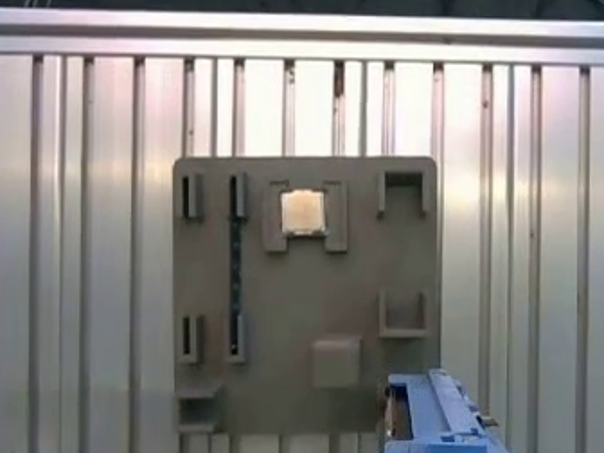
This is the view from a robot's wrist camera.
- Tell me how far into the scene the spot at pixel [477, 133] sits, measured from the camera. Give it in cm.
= 56.9
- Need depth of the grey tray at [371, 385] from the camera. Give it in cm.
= 55.7
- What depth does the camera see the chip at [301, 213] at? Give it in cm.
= 55.8
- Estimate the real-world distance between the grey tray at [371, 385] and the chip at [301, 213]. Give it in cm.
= 14.7
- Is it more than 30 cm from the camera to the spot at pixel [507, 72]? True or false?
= true
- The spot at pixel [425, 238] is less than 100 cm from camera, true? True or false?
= true
